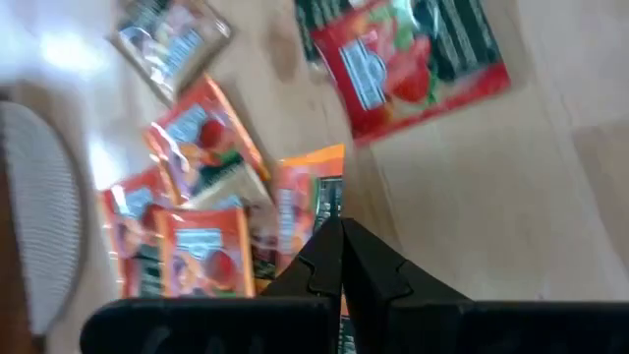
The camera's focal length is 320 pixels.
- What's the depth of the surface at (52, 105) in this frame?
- 24.8 cm.
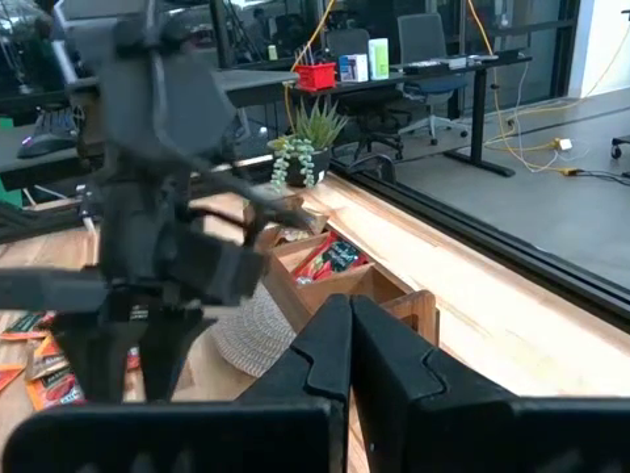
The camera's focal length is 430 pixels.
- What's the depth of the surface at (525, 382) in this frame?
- 29.6 cm.
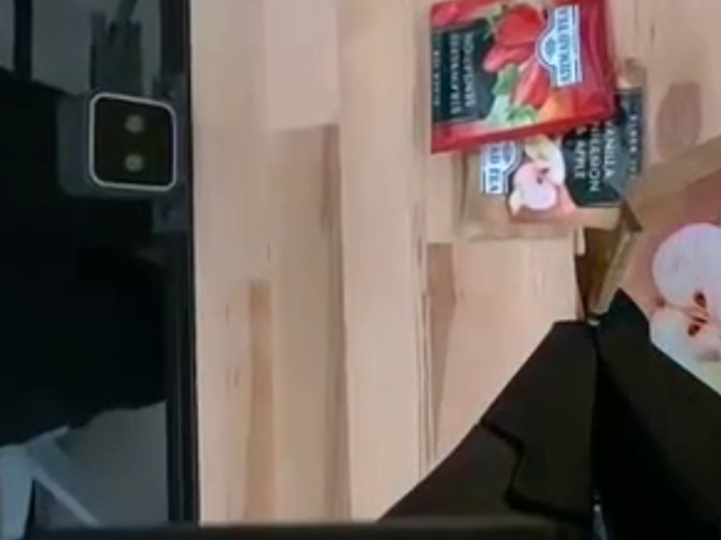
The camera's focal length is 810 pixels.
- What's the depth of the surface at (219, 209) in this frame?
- 41.2 cm.
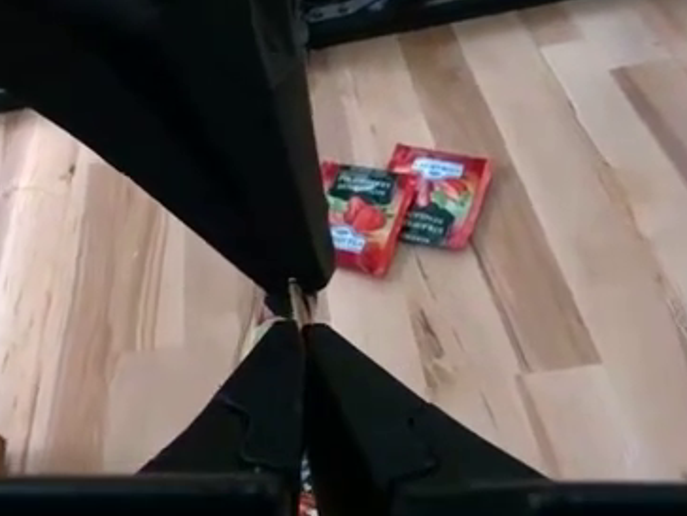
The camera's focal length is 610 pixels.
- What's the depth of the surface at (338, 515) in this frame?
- 8.2 cm.
